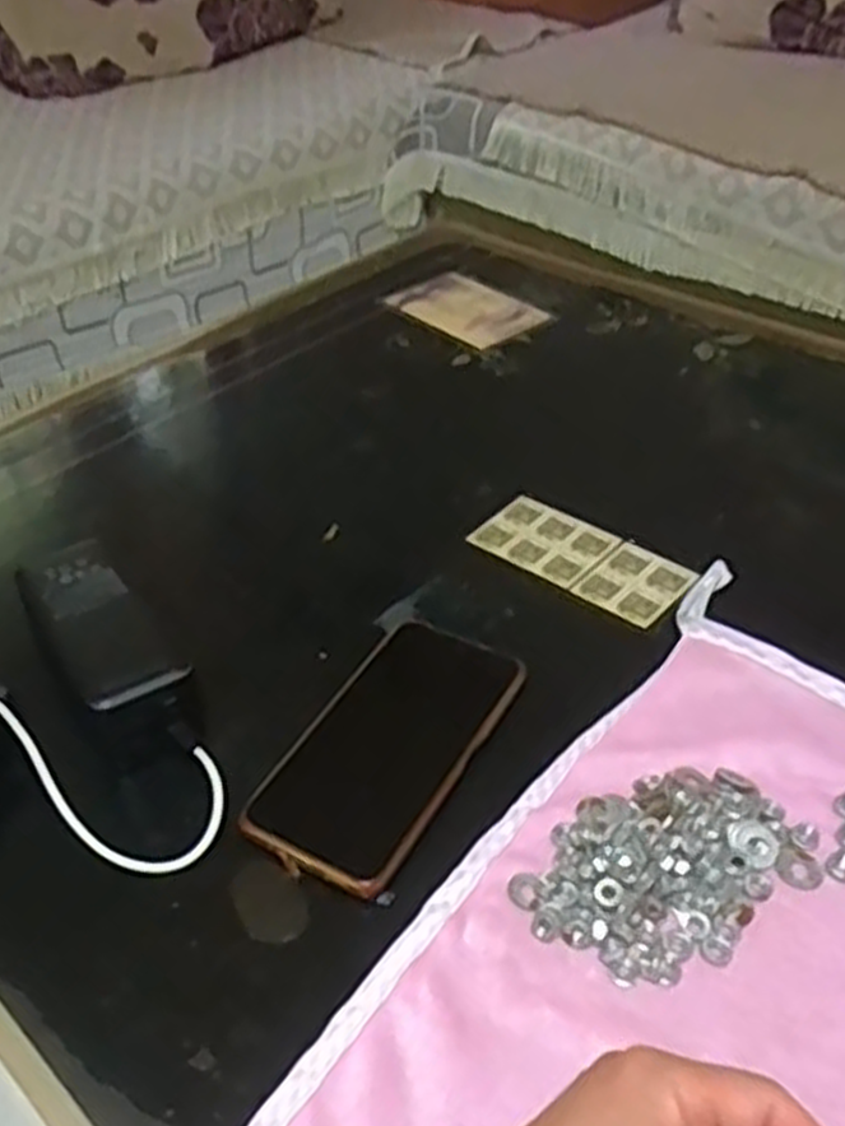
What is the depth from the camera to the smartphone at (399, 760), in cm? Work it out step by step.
Edge pixels: (458, 635), (297, 873)
True size across the view ≈ 14.1 cm
Size in pixels = √((458 − 297)² + (873 − 635)²) = 287 px
Focal length ≈ 1010 px
Distance = focal length × true size / size in pixels = 1010 × 14.1 / 287 = 49.6 cm
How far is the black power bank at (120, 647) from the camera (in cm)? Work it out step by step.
Edge pixels: (72, 546), (187, 751)
True size across the view ≈ 12.5 cm
Size in pixels = √((187 − 72)² + (751 − 546)²) = 235 px
Distance = focal length × true size / size in pixels = 1010 × 12.5 / 235 = 53.7 cm
